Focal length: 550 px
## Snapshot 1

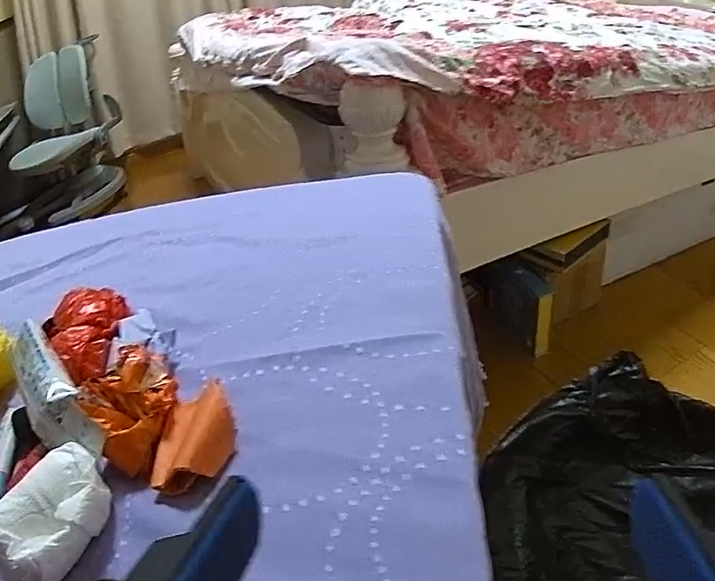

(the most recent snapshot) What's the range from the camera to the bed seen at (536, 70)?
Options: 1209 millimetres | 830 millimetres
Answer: 830 millimetres
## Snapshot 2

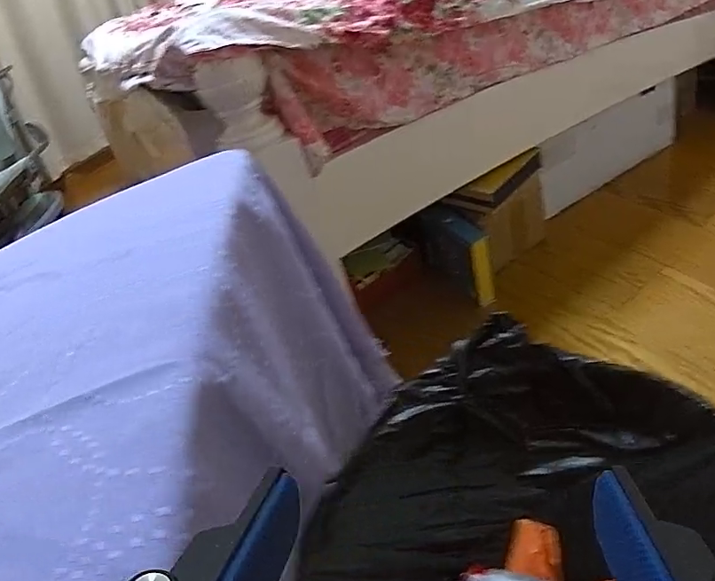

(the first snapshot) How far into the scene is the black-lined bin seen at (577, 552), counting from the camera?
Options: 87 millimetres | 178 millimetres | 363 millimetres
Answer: 363 millimetres
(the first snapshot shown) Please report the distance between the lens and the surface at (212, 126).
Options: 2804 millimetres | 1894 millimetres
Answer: 1894 millimetres
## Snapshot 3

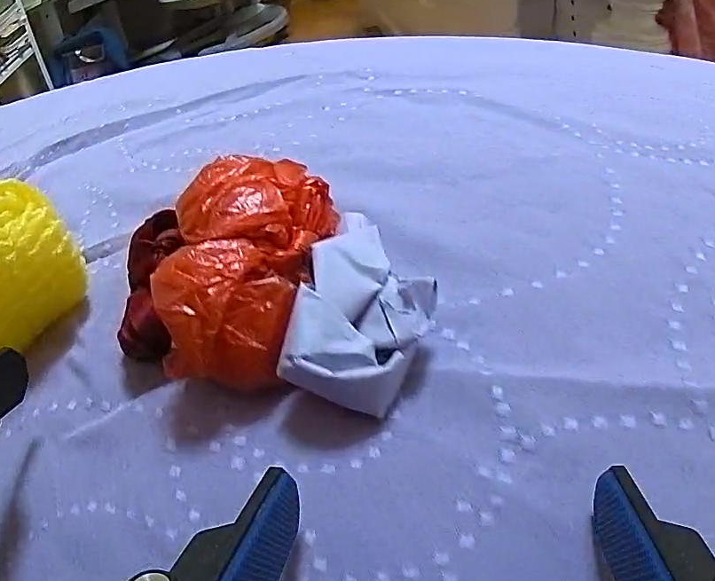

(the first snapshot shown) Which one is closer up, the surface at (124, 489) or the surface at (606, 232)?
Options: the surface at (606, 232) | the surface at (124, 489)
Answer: the surface at (124, 489)
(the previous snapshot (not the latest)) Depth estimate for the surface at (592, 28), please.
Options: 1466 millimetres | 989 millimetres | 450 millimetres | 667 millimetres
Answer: 989 millimetres
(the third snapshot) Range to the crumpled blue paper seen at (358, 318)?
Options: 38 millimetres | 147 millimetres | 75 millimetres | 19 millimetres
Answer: 147 millimetres
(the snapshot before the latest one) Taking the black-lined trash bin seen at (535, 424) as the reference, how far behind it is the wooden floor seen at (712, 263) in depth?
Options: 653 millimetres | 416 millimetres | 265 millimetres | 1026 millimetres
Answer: 653 millimetres
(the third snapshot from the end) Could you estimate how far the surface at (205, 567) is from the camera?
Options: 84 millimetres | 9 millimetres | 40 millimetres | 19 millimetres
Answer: 84 millimetres
